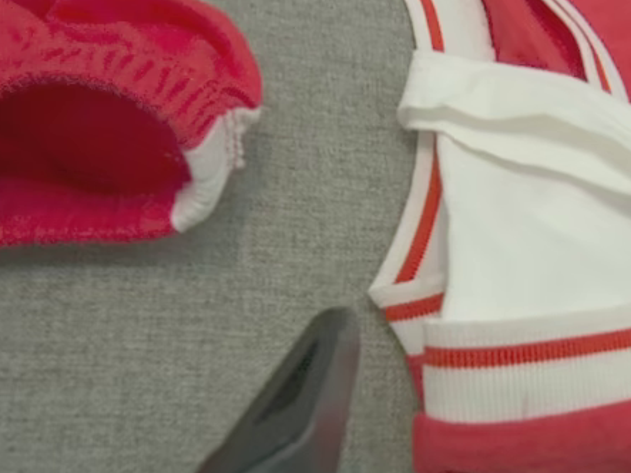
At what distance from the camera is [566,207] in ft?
0.509

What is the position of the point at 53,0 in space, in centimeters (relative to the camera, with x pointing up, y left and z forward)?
(4.8, 5.2, 16.1)

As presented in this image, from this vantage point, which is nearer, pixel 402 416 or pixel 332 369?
pixel 332 369

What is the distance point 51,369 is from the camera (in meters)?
0.147

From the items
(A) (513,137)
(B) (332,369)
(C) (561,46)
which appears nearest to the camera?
(B) (332,369)

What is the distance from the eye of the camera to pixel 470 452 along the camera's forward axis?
0.400ft

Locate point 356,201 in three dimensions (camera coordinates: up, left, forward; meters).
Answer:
(0.008, -0.010, 0.172)

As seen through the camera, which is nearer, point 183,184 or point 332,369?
point 332,369

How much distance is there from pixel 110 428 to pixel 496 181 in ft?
0.318

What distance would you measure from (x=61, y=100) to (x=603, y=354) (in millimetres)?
110

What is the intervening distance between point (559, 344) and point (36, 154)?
0.352 feet

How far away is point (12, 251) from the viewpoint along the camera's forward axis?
0.523 feet

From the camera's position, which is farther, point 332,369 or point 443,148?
point 443,148

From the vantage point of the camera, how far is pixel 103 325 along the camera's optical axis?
152 millimetres

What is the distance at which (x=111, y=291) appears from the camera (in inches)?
6.15

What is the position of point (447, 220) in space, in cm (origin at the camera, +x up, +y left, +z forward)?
(0.4, -2.9, 15.3)

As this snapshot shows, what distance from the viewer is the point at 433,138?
0.177 meters

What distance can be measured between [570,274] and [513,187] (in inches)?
1.05

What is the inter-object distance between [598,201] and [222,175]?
0.084 metres

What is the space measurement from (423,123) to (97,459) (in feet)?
0.340

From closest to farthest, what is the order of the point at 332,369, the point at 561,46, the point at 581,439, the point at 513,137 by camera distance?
1. the point at 332,369
2. the point at 581,439
3. the point at 513,137
4. the point at 561,46

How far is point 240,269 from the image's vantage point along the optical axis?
16.0 cm

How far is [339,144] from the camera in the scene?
181 mm
